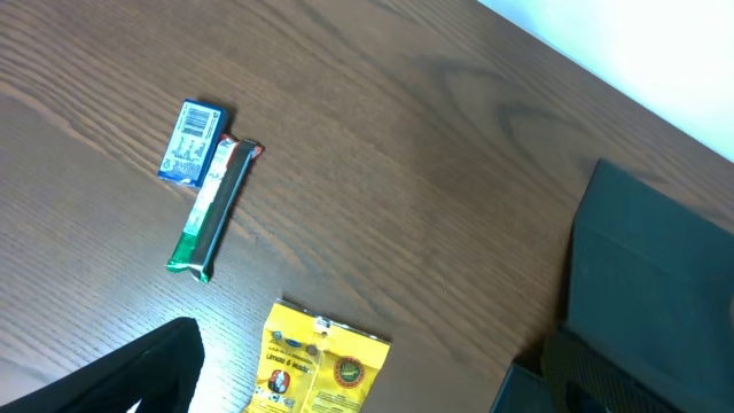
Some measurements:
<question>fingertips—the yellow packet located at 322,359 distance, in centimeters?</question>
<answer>roughly 26.1 cm</answer>
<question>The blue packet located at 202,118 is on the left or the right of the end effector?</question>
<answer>left</answer>
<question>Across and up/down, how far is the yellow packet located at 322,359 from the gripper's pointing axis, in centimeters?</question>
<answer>left by 4.2 cm, then down by 19.6 cm</answer>
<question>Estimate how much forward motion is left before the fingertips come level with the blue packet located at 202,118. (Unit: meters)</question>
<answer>roughly 0.272 m</answer>
